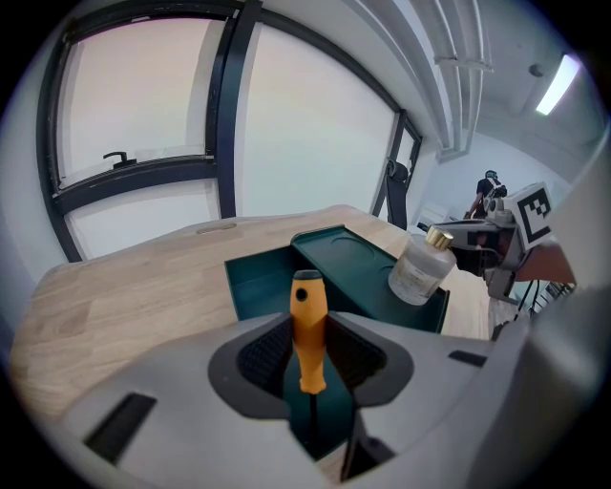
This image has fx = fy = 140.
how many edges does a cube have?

a cube has 12 edges.

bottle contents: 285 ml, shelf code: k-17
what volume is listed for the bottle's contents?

the listed volume is 285 ml.

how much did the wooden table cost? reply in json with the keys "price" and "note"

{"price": null, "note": "can't tell the price from a photo"}

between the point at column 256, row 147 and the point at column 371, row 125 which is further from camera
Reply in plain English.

Looks like the point at column 371, row 125.

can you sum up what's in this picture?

a wide-angle view from a robot gripper over a wooden table with a dark green tray and a clear bottle, next to big frosted windows, with some equipment in the background.

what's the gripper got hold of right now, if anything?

it's holding an orange-handled tool with a black top that looks like a screwdriver.

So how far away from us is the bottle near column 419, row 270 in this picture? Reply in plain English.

The camera is 13.0 centimetres from the bottle near column 419, row 270.

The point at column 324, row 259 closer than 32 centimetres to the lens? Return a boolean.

True

